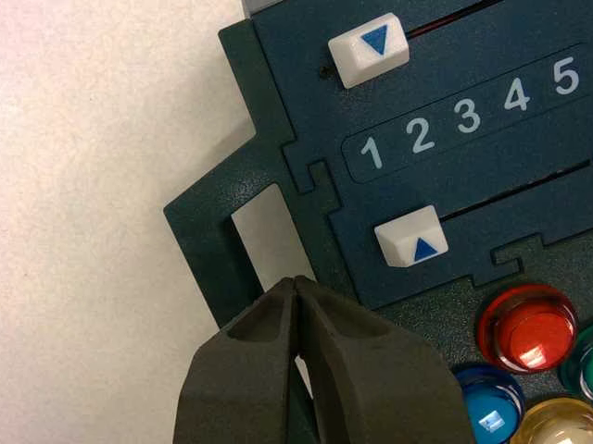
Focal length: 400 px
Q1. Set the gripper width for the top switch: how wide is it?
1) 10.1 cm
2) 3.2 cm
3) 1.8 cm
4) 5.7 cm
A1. 3

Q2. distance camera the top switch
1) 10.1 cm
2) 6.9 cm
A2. 1

